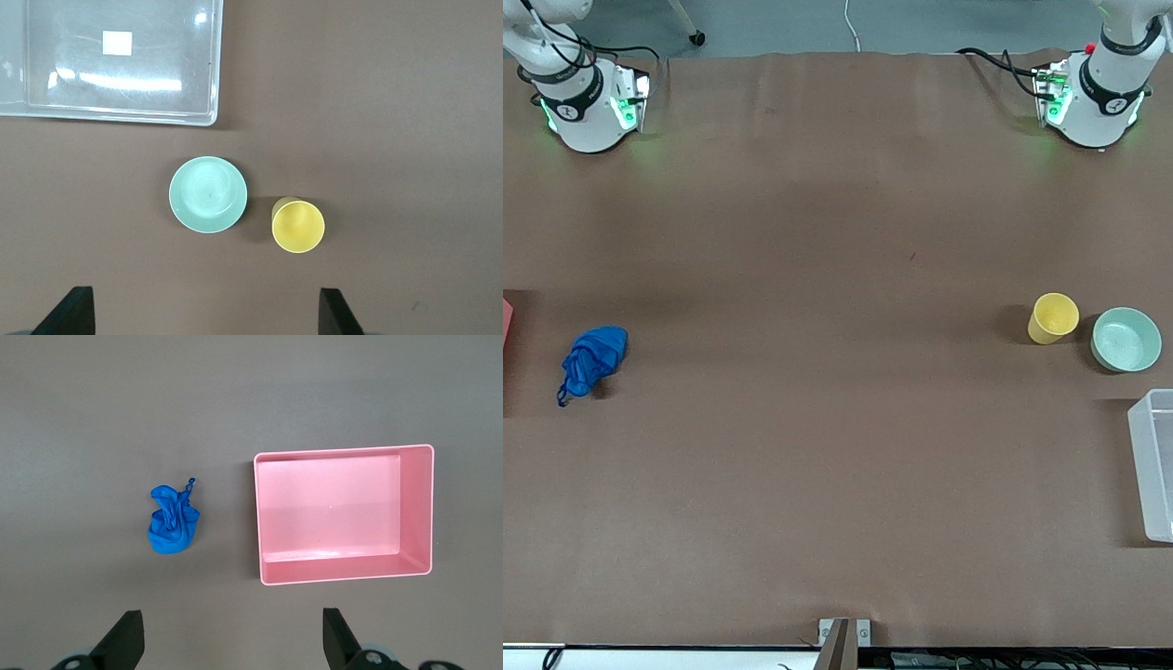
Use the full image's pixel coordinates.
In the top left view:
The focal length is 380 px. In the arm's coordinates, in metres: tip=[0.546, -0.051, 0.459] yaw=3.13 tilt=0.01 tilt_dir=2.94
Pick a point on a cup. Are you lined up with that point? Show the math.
Cup: at (296, 226)
Going straight down, the gripper lands at: (222, 178)
Gap right in the picture: about 0.116 m
Gap up in the picture: about -0.073 m
Picture right, in the arm's axes = (cos(yaw), sin(yaw)) = (cos(3.13), sin(3.13)) = (-1.000, 0.012)
Picture up, in the arm's axes = (-sin(yaw), cos(yaw)) = (-0.012, -1.000)
Move = gap right * picture right + gap up * picture up = 0.116 * (-1.000, 0.012) + (-0.073) * (-0.012, -1.000) = (-0.115, 0.074) m
Target = tip + move = (0.546, -0.051) + (-0.115, 0.074) = (0.431, 0.023) m
Length of the move = sqrt((-0.115)^2 + 0.074^2) = 0.137 m
Lined up (within 0.02 m)? 0.137 >= 0.02, so no
